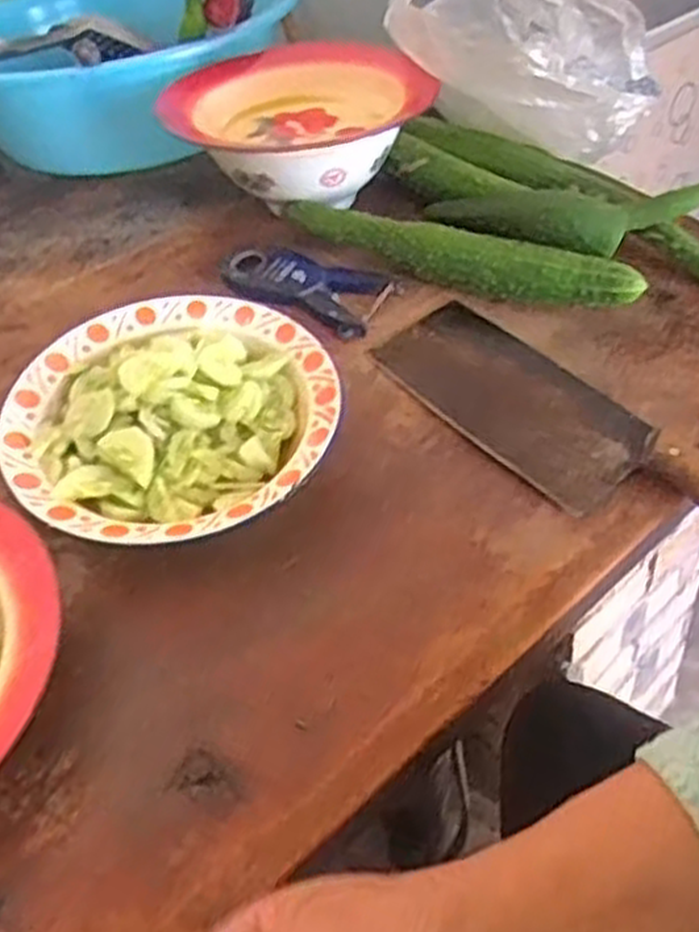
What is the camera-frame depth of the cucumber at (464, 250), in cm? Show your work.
Edges: (288, 220), (643, 294)
True size parallel to the image plane: about 29.6 cm
Apparent size = sqrt((643 - 288)^2 + (294 - 220)^2) = 363 px
Focal length: about 930 px
Distance from the camera = focal length * true size / apparent size = 930 * 29.6 / 363 = 75.8 cm
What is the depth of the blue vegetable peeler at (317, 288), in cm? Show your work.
Edges: (235, 254), (376, 310)
True size parallel to the image plane: about 12.5 cm
Apparent size = sqrt((376 - 235)^2 + (310 - 254)^2) = 152 px
Distance from the camera = focal length * true size / apparent size = 930 * 12.5 / 152 = 76.5 cm
